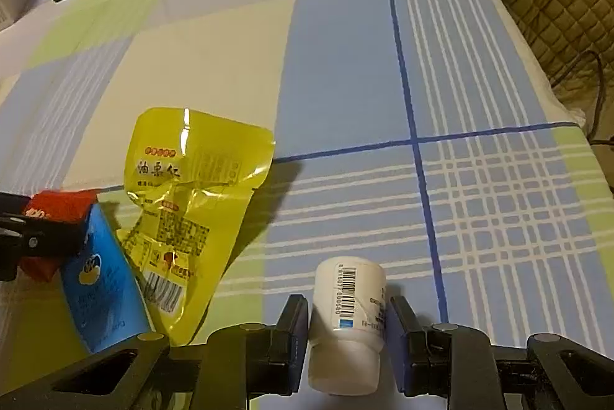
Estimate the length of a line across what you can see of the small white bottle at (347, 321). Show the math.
Actual span ≈ 4.4 cm
Endpoints: (343, 395), (351, 257)
Apparent span = sqrt((351 - 343)^2 + (395 - 257)^2) = 138 px
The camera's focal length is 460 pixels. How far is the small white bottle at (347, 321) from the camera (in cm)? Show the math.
Depth = focal length * actual span / apparent span = 460 * 4.4 / 138 = 14.7 cm
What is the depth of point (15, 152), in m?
0.296
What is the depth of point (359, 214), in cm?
21.5
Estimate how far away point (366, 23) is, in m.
0.307
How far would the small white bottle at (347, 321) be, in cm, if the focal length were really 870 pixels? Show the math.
Depth = focal length * actual span / apparent span = 870 * 4.4 / 138 = 27.7 cm
